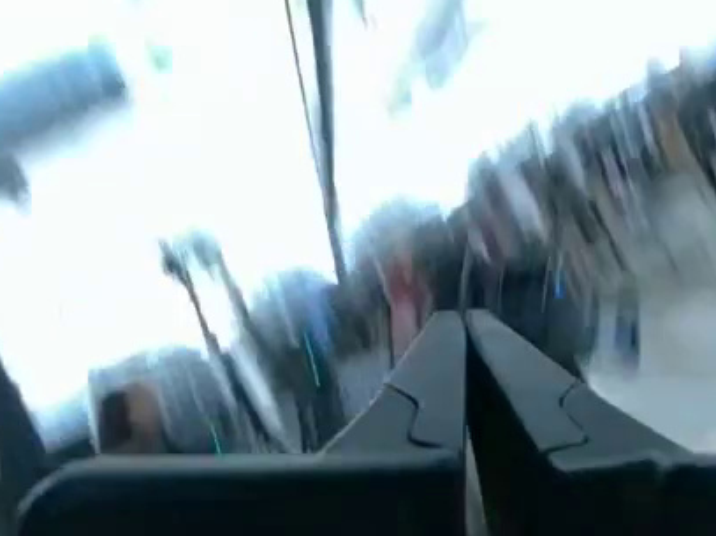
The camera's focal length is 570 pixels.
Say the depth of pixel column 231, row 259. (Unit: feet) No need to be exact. 9 feet
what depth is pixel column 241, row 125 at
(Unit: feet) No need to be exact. 9 feet
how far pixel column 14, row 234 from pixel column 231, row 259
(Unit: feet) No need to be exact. 3 feet
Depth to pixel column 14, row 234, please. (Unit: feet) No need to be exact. 8 feet
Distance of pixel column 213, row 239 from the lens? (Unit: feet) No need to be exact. 9 feet
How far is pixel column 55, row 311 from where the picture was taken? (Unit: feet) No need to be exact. 9 feet
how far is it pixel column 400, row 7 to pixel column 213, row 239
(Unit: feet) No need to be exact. 5 feet
